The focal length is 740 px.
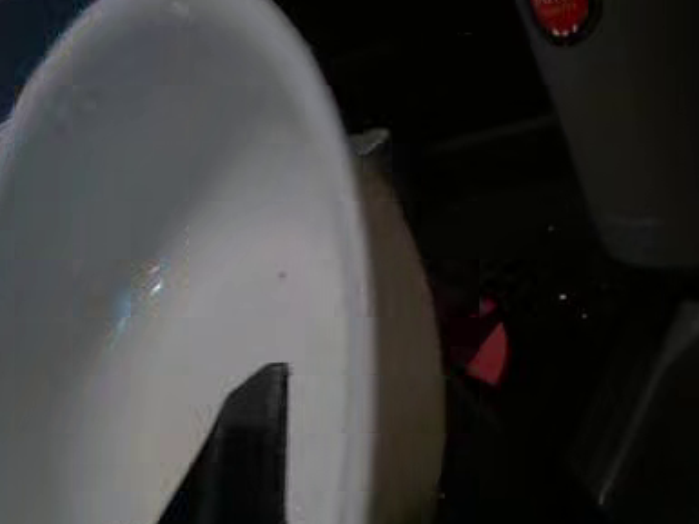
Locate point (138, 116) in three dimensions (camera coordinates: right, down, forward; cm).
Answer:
(-4.3, -3.0, 14.8)

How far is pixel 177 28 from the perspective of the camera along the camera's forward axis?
0.12m

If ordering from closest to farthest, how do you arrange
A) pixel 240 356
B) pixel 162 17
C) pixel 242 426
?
pixel 242 426 < pixel 162 17 < pixel 240 356

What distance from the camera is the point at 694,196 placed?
0.37 metres

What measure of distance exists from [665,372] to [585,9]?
18.3cm

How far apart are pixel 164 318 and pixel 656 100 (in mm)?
277

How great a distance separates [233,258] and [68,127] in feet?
0.15

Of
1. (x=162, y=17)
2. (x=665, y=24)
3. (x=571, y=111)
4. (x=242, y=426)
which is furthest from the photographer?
(x=571, y=111)

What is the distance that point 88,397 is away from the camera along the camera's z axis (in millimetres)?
175

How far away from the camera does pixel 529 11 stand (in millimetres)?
369

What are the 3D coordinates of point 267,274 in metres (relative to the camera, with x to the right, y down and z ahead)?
(-0.016, 0.002, 0.142)

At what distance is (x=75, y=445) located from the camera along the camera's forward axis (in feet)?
0.57

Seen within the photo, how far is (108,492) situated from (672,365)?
30.8 centimetres

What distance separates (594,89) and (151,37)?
0.29 meters

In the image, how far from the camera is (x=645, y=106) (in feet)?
1.17

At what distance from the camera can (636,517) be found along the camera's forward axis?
334 mm

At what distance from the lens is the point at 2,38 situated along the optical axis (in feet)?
1.70

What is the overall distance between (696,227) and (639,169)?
42mm

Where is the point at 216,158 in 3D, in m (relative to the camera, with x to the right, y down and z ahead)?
(-0.027, -0.021, 0.146)

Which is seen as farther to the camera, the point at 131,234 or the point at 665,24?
the point at 665,24

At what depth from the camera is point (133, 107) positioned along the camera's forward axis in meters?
0.15

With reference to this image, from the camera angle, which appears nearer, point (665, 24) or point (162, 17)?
point (162, 17)
